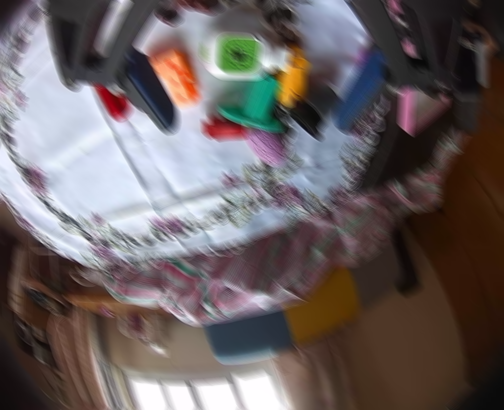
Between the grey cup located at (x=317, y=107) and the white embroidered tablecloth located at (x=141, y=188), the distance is 27 cm.
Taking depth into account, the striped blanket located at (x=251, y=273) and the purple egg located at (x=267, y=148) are 36 cm apart.
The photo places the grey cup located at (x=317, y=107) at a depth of 20 cm.
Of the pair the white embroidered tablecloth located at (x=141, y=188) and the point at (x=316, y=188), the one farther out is the point at (x=316, y=188).
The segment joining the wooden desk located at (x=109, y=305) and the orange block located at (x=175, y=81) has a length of 100 cm.
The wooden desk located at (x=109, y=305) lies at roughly 60 cm from the camera.
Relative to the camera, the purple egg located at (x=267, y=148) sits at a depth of 25 cm.
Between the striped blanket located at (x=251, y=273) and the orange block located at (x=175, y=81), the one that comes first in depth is the orange block.
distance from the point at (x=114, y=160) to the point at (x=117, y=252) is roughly 26 cm
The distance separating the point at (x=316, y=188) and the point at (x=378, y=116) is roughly 19 cm.
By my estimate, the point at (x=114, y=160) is 21 cm from the camera.
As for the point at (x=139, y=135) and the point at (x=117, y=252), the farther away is the point at (x=117, y=252).
